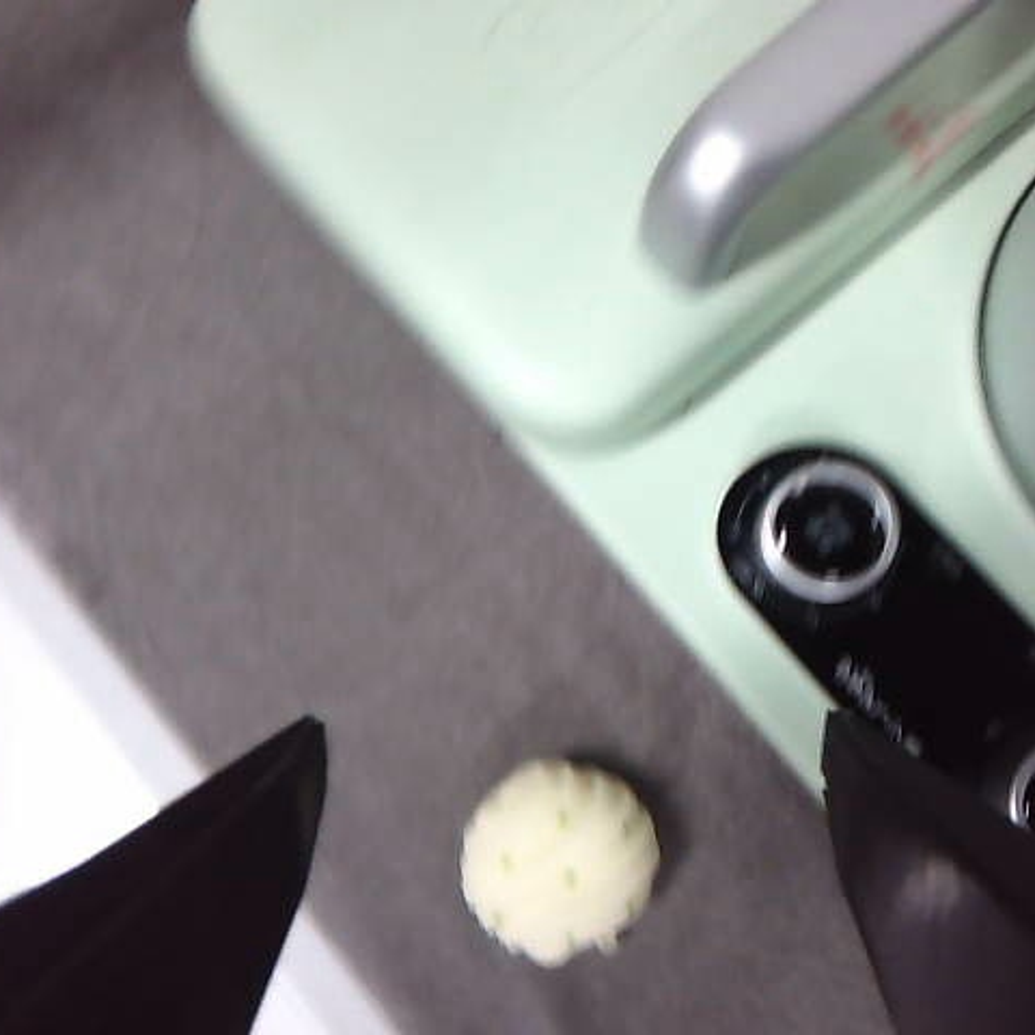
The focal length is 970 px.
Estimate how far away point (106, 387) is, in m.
0.331
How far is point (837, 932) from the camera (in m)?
0.292
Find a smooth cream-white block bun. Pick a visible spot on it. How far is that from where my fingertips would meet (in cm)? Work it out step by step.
Where the fingertips would meet: at (581, 747), depth ≈ 12.3 cm
Smooth cream-white block bun: at (559, 850), depth ≈ 27.0 cm
Forward = object depth - fingertip depth = 27.0 - 12.3 = 14.7 cm
Right of the fingertips ≈ -0.5 cm
Down from the fingertips ≈ 6.4 cm
Straight-line distance = √(forward² + right² + down²) = √(14.7² + (-0.5)² + 6.4²) = 16.0 cm
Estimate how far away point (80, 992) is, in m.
0.071
